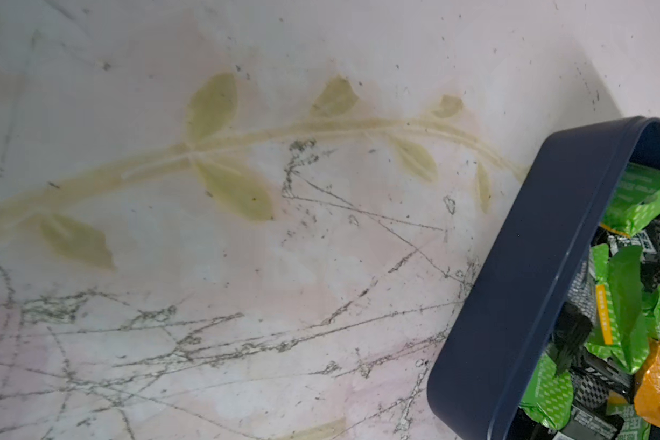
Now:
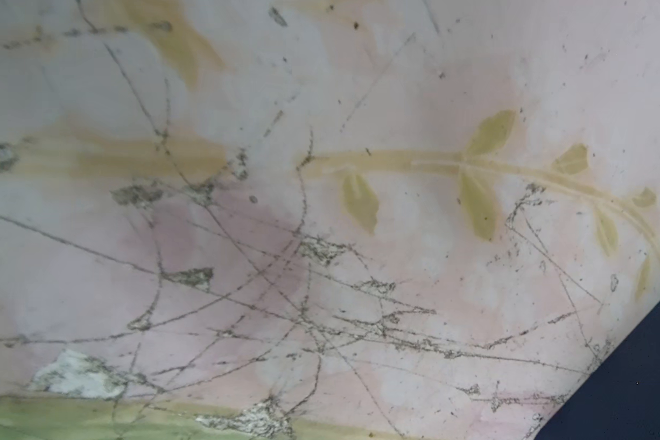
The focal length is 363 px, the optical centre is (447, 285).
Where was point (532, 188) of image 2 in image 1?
[298, 147]
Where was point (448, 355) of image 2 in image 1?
[281, 348]
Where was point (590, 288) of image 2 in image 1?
[424, 220]
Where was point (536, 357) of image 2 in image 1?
[391, 310]
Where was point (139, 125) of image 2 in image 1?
out of view
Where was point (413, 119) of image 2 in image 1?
[95, 129]
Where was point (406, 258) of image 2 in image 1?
[173, 276]
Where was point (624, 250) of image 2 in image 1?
[447, 168]
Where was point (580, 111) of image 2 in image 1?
[317, 42]
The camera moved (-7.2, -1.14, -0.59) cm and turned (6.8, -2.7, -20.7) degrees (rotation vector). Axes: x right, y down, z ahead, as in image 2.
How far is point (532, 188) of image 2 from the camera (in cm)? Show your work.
Same point in image 1: (298, 147)
Lens distortion: small, but non-square pixels can throw off triangulation
Estimated depth: about 16.1 cm
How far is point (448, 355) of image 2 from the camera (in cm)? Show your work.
Same point in image 1: (281, 348)
Lens distortion: small
Corrected for the turn = (281, 348) rotated by (-6.8, 2.7, 20.7) degrees = (279, 330)
Shift in x = 279 - 448 = -169 px
Pixels from centre = 279 - 447 = -168 px
Depth = (focal length * move right - pixels from centre * move ahead) / shift = (363 * (-7.2) - (-168) * (-0.59)) / (-169) = (-2613.6 - 99.12) / (-169) = -2712.72 / (-169) = 16.1 cm
